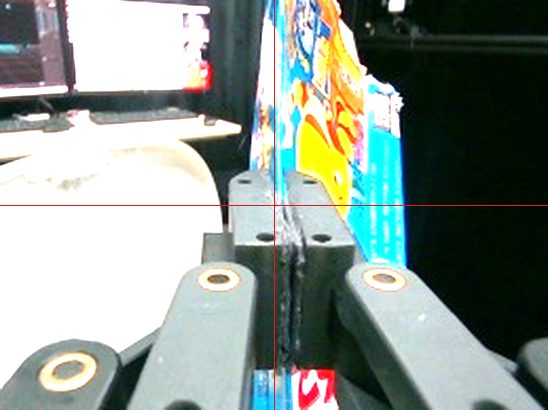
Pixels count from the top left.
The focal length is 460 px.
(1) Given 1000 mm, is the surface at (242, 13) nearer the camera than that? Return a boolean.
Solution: False
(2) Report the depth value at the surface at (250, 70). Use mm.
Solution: I'd say 2548 mm.
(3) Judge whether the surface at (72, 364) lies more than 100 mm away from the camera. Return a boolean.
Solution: False
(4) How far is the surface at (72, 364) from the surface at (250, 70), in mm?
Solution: Around 2604 mm, point to point.
